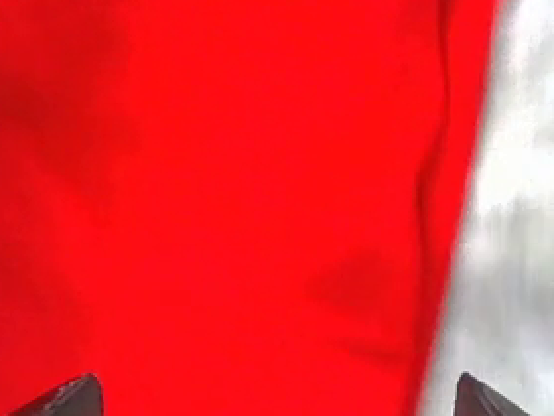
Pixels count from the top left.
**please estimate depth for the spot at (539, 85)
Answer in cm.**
19.1cm

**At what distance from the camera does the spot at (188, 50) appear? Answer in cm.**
20.7cm

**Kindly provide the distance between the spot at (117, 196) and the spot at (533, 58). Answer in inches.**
4.5in

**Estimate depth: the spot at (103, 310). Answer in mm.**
228mm

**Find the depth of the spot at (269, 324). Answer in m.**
0.214m

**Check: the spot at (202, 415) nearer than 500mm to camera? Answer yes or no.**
yes

